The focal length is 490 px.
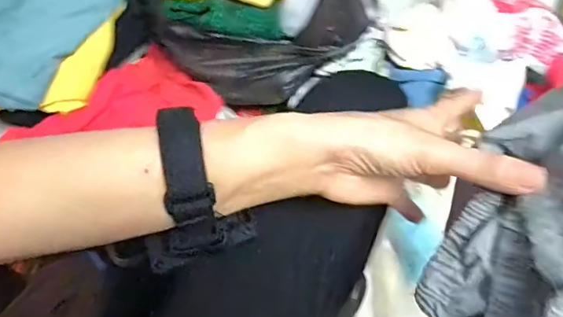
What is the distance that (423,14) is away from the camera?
88.9cm

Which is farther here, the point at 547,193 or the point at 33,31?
the point at 33,31

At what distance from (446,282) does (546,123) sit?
105mm

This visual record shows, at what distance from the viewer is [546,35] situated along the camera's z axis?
0.821m

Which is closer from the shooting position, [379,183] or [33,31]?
[379,183]

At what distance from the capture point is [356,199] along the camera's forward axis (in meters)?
0.327

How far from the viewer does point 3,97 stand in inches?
24.46

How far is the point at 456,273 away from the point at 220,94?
498mm

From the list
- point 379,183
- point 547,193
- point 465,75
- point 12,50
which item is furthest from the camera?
point 465,75

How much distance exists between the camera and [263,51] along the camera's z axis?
2.235 ft

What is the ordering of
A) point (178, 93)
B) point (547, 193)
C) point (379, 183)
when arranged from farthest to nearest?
point (178, 93) > point (379, 183) > point (547, 193)

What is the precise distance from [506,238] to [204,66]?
0.516 meters

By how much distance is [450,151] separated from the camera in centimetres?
26.7

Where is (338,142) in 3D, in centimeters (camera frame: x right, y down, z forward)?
(3.3, -1.0, 27.7)

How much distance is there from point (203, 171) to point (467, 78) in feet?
2.125

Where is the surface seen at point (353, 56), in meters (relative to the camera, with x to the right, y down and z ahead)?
(0.123, -0.176, 0.809)

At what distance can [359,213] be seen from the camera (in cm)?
36.7

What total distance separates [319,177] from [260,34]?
1.403ft

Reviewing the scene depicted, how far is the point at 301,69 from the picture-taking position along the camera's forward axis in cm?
68.9

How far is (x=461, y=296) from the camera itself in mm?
275

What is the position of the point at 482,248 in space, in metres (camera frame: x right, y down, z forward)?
(0.109, 0.048, 0.267)

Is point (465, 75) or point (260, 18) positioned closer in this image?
point (260, 18)

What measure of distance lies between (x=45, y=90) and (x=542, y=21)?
0.817 m
